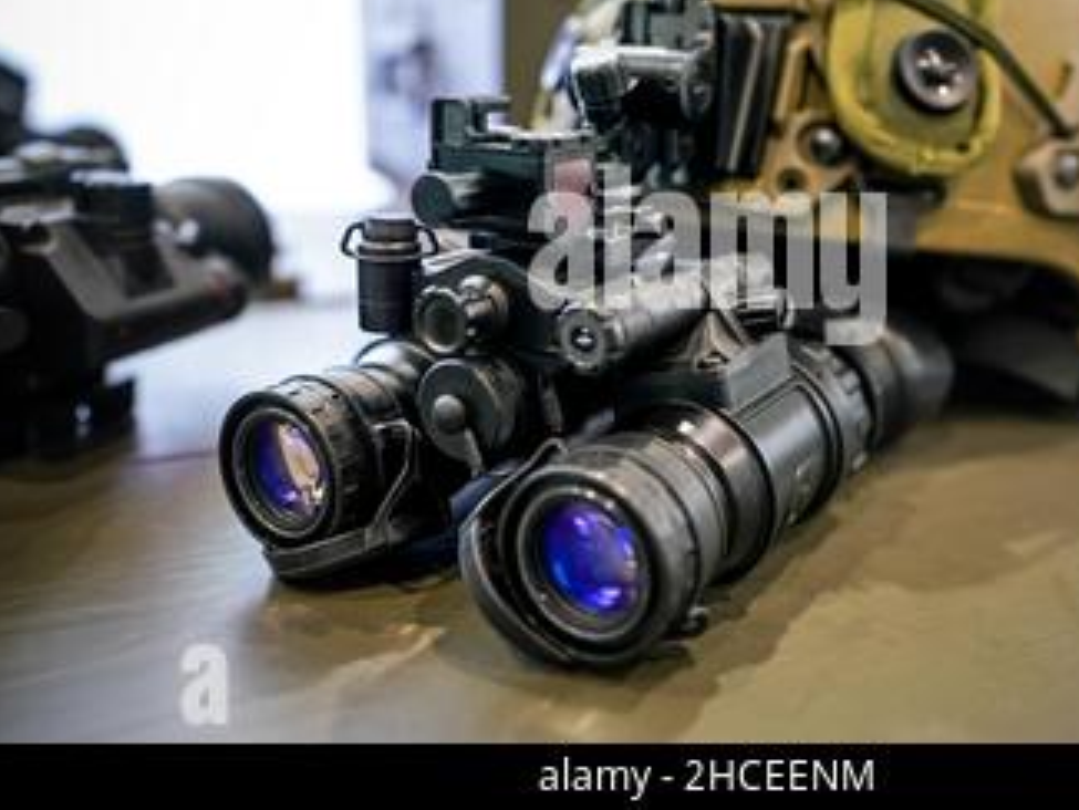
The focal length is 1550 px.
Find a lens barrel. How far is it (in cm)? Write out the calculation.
Location: (685, 499)
Endpoints: (486, 615), (944, 350)
Size in the image = √((944 - 486)² + (615 - 350)²) = 529 px
Real size ≈ 9.9 cm
Distance from the camera = focal length × real size / size in the image = 1550 × 9.9 / 529 = 29.0 cm
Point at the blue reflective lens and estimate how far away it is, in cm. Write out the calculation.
Location: (592, 559)
Endpoints: (556, 509), (625, 612)
Size in the image = √((625 - 556)² + (612 - 509)²) = 124 px
Real size ≈ 2.3 cm
Distance from the camera = focal length × real size / size in the image = 1550 × 2.3 / 124 = 28.7 cm
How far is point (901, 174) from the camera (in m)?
0.398
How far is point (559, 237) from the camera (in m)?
0.310
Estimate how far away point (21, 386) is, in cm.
38.2
